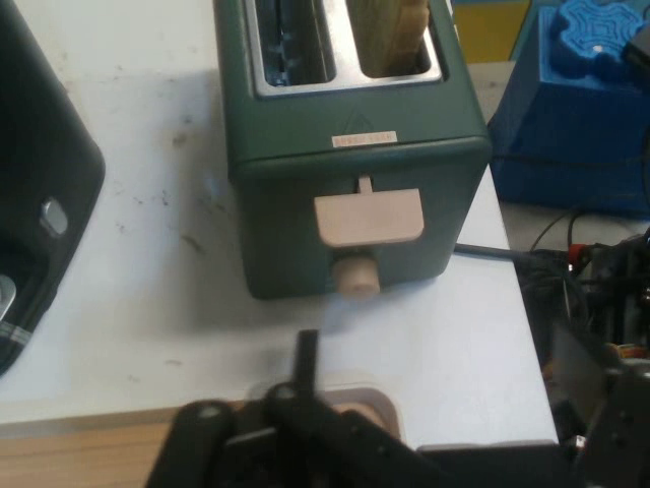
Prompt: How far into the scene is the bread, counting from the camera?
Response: approximately 319mm

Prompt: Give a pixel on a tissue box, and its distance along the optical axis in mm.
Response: There isn't a tissue box in this view.

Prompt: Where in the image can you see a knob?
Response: x=355, y=273

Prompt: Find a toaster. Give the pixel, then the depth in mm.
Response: x=304, y=193, 297mm

